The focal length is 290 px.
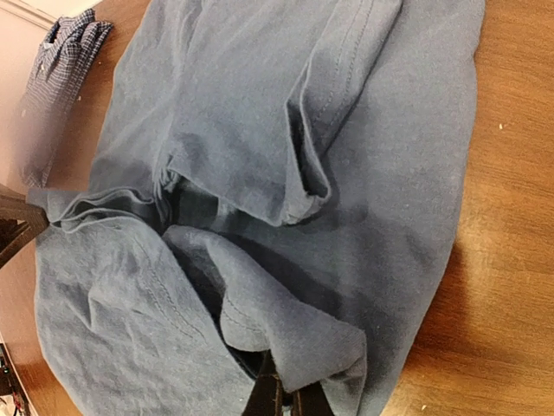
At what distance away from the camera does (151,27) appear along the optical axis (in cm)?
19.7

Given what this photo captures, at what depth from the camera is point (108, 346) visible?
0.164 m

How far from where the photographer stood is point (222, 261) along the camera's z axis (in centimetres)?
12.1

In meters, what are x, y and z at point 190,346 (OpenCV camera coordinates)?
(-0.047, 0.072, 0.135)

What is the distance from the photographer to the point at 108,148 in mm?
201

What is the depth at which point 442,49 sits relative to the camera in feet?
0.329

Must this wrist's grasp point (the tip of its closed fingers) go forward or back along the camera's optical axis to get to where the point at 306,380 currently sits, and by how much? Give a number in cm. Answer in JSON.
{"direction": "back", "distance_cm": 2.2}

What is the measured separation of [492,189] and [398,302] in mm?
59

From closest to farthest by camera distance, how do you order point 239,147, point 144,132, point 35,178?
point 239,147
point 144,132
point 35,178

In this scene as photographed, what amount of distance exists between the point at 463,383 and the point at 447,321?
1.18 inches

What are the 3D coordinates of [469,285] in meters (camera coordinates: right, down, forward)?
(0.073, 0.031, 0.095)

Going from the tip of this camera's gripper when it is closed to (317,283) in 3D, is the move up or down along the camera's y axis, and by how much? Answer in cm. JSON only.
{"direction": "up", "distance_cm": 2.3}

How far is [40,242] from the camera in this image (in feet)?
0.579

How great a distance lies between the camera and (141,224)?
0.484 ft

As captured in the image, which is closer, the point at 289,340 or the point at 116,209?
the point at 289,340

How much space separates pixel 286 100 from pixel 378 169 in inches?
2.03

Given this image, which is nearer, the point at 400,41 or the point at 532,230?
the point at 532,230

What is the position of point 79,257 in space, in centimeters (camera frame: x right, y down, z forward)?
(-14.8, 3.8, 17.7)

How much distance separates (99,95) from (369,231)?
0.279 m

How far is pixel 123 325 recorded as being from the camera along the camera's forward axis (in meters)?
0.159

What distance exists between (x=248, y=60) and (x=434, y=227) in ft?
0.409

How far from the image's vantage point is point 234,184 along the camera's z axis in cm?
13.3

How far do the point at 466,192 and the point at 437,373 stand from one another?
75mm

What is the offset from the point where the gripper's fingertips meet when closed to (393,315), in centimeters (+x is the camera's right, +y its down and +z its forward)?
(4.1, -1.3, 0.9)

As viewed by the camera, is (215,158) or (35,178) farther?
(35,178)

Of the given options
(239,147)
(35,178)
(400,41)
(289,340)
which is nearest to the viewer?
(289,340)

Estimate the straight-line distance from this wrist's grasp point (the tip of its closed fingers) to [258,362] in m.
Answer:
0.028
